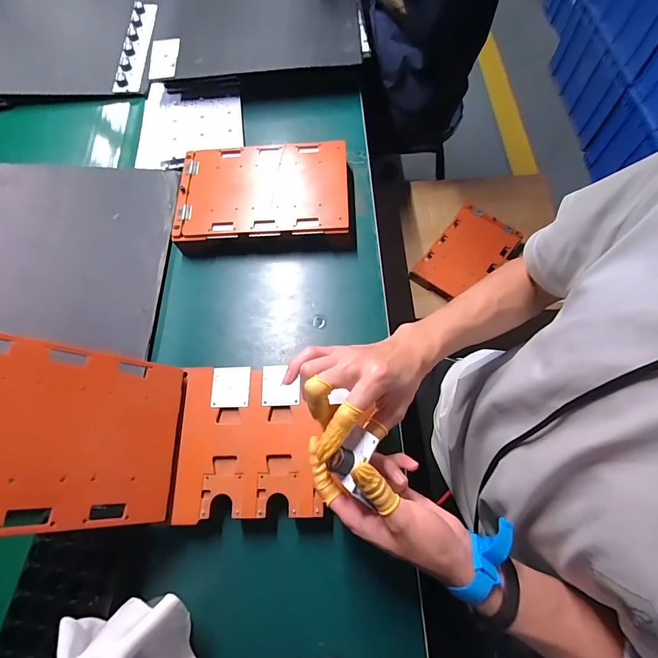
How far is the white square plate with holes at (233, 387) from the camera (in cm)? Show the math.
Opposite edges: (230, 367), (230, 408)
Actual size ~ 5.0 cm
Size in pixels = 408 - 367 = 41 px
Focal length ~ 370 px
Distance = focal length * actual size / size in pixels = 370 * 5.0 / 41 = 45.1 cm
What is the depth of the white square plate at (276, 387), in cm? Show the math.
Opposite edges: (281, 365), (281, 407)
Actual size ~ 5.0 cm
Size in pixels = 407 - 365 = 42 px
Distance = focal length * actual size / size in pixels = 370 * 5.0 / 42 = 44.0 cm
